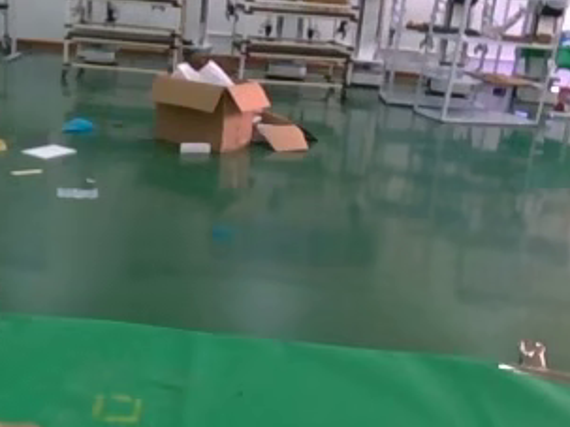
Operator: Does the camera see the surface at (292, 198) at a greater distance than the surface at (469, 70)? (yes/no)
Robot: No
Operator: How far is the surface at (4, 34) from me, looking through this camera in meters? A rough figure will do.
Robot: 7.4 metres
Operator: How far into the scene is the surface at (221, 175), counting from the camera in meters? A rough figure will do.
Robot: 4.2 metres
